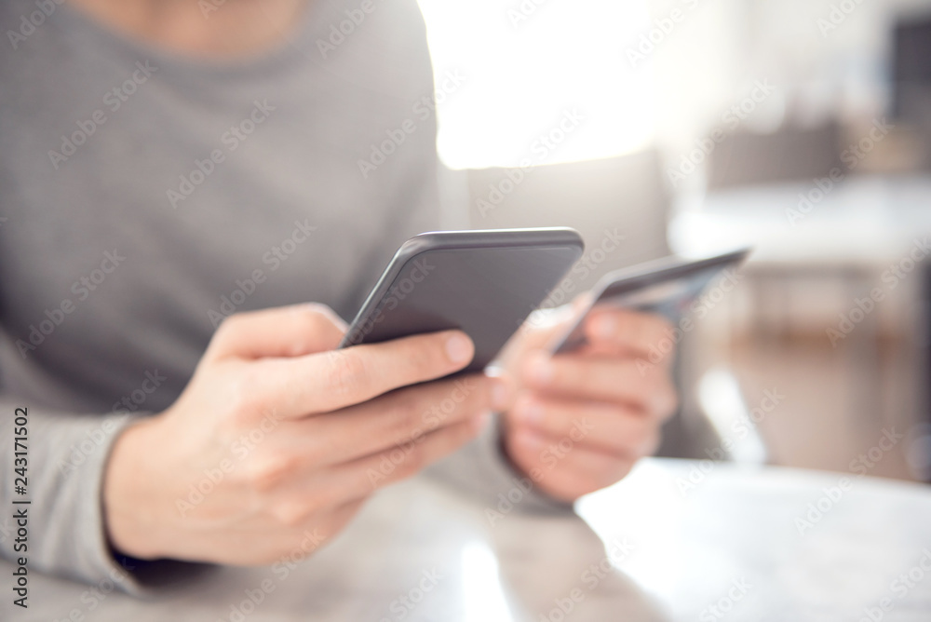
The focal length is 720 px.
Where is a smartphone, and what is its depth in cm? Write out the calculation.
Pixel: (466, 285)
Opposite edges: (344, 337), (582, 250)
Apparent size = sqrt((582 - 344)**2 + (337 - 250)**2) = 253 px
Real size ~ 9.7 cm
Distance from the camera = focal length * real size / apparent size = 720 * 9.7 / 253 = 27.6 cm
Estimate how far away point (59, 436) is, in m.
0.328
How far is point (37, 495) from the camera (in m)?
0.320
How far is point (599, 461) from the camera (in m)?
0.408
